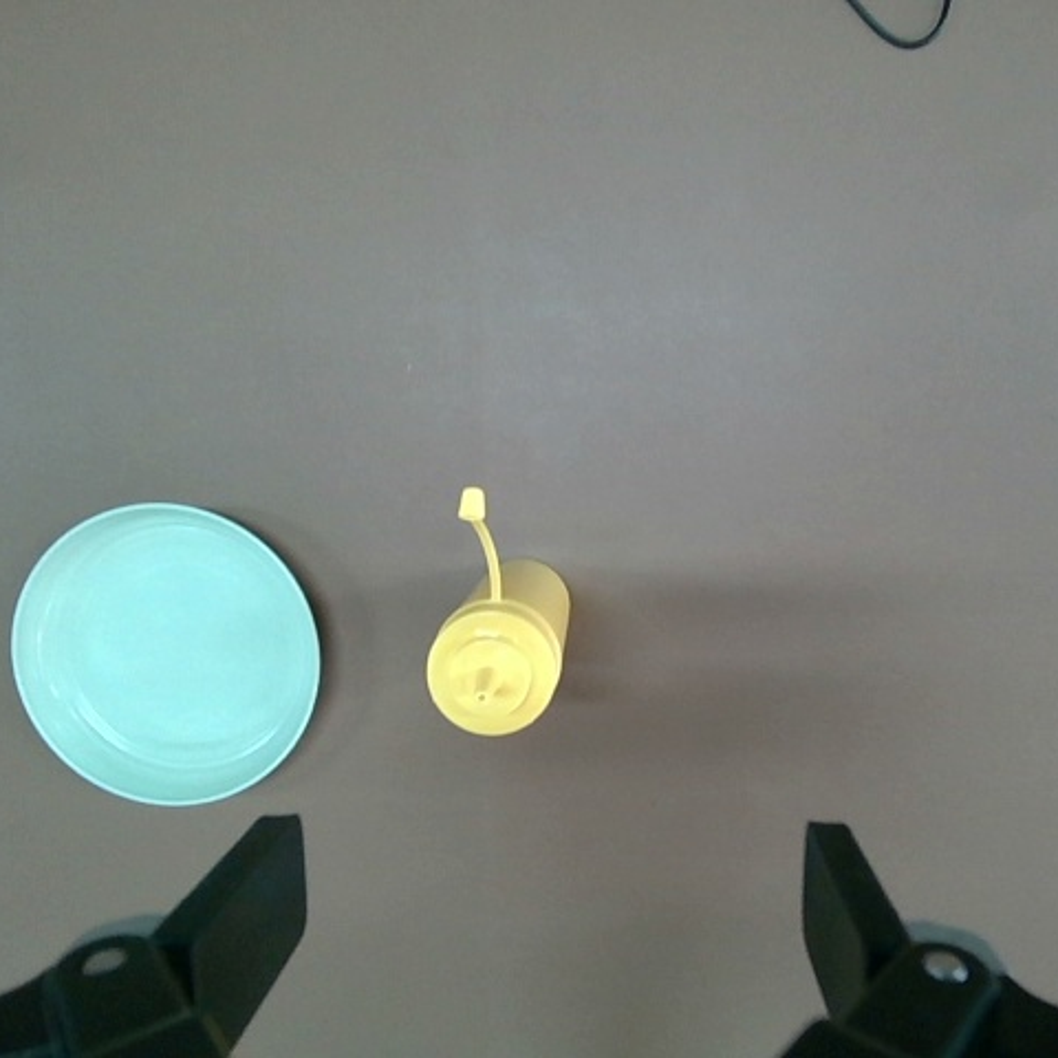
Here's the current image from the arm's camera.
Input: If the mint-green plate near (164,640) must leave the photo by the nearest side, which way does it travel, left or right?
A) left
B) right
Output: A
Input: Which side of centre would the mint-green plate near (164,640) appear on in a copy of this photo wrongly mirrored left-to-right once, left or right?
A) right
B) left
Output: A
